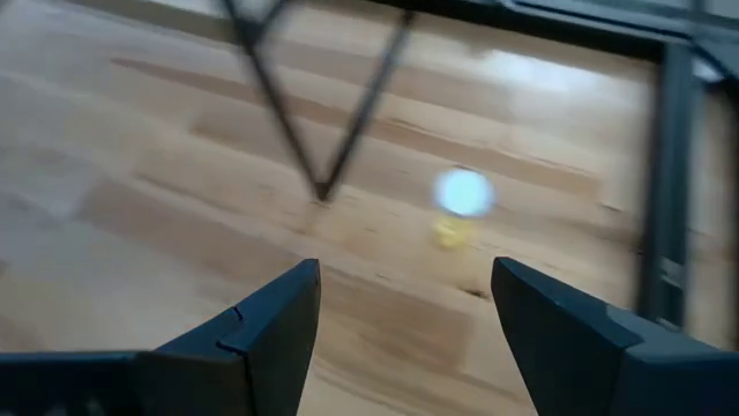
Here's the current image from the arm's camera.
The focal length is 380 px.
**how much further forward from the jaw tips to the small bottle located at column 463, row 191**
93 millimetres along the approach axis.

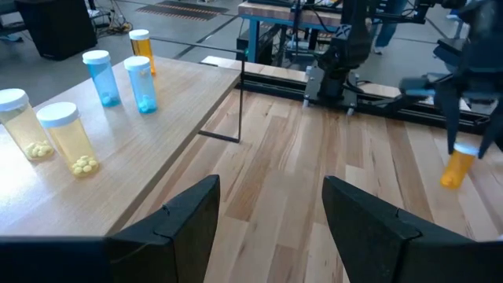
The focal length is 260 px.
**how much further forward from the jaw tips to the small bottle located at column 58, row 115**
89 millimetres along the approach axis.

